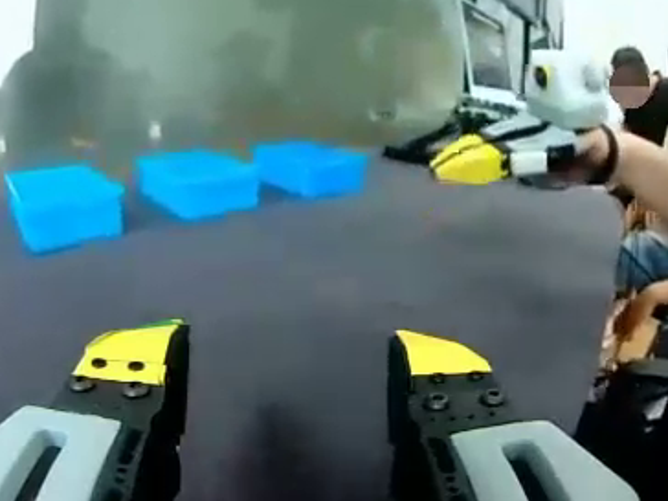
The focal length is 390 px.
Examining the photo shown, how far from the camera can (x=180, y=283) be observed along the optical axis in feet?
1.014

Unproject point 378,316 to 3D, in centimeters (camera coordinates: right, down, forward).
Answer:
(3.4, 5.1, 29.2)

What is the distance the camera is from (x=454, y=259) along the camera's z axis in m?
0.391

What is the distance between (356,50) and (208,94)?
1.453ft

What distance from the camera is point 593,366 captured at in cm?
22.4

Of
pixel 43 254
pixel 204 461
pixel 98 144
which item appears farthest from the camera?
pixel 98 144

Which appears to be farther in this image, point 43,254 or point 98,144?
point 98,144

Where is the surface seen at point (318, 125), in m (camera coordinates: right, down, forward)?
(-0.036, -0.302, 0.910)

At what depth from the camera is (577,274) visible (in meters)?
0.356

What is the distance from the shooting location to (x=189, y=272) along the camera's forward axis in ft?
1.081

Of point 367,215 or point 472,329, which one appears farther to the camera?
point 367,215

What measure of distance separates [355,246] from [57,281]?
0.968 feet

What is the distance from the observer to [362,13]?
88.2cm

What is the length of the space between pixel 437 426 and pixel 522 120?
0.352 metres

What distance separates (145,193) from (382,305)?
385mm

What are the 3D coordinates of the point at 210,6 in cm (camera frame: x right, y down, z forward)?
(-23.1, -45.6, 60.4)

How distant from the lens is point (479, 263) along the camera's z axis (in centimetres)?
38.4

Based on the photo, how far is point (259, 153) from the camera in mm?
621

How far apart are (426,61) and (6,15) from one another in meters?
1.175

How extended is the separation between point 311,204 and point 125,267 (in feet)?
0.926

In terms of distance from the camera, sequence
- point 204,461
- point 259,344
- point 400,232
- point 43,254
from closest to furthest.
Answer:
point 204,461 → point 259,344 → point 43,254 → point 400,232

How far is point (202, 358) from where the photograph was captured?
0.750 feet
